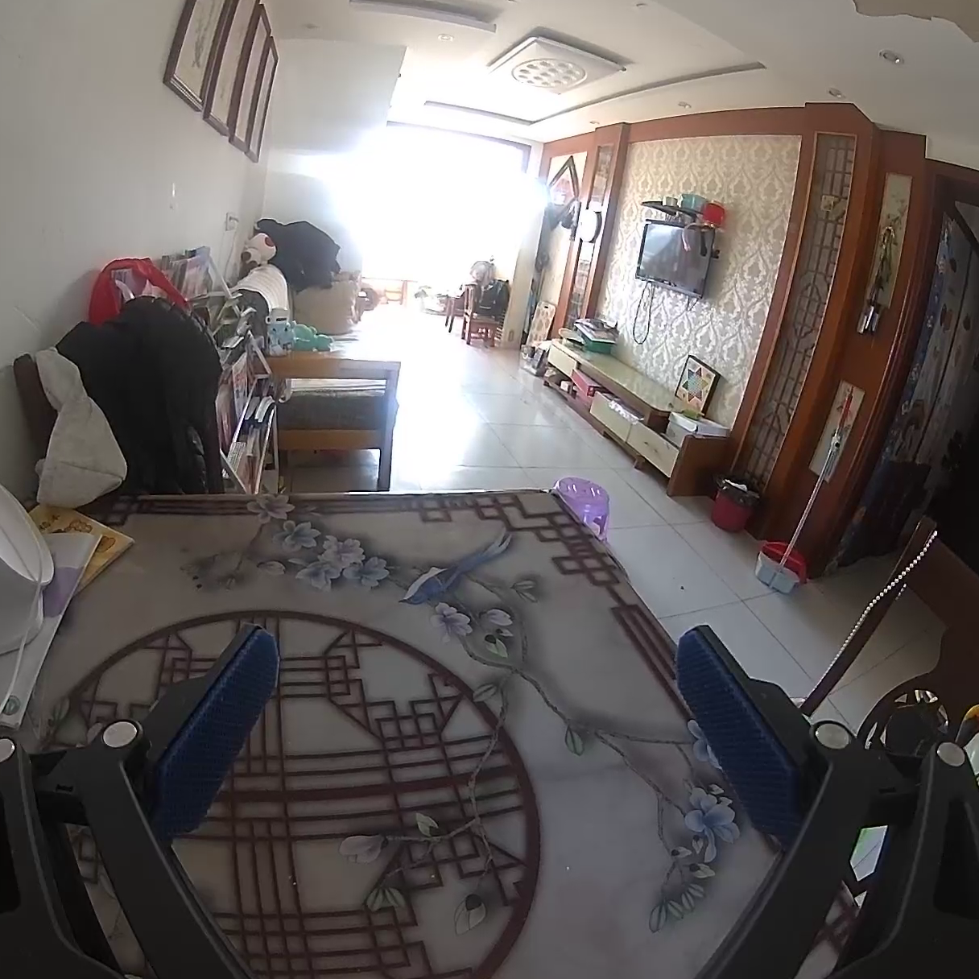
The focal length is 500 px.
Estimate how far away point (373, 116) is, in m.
2.610
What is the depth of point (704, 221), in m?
2.488
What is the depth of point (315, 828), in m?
0.293
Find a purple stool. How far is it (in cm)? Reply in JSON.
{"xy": [591, 498], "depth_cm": 196.5}
